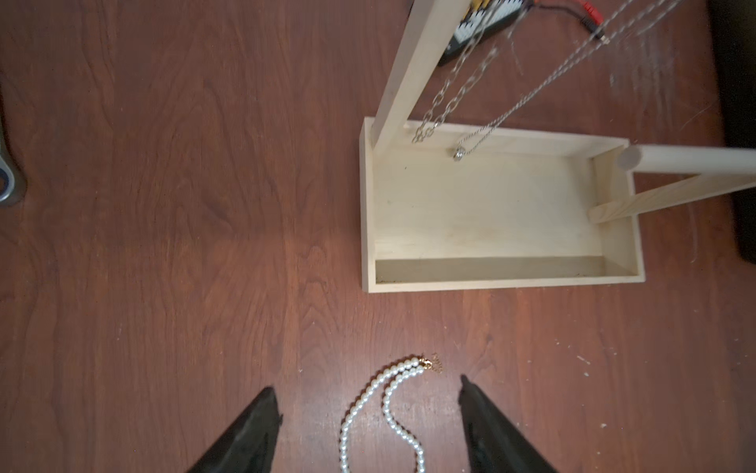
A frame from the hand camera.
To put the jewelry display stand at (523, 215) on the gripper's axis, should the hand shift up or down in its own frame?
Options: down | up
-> down
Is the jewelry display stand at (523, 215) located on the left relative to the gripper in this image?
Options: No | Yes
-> No
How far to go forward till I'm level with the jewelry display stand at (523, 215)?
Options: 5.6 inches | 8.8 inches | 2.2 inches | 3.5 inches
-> 8.8 inches
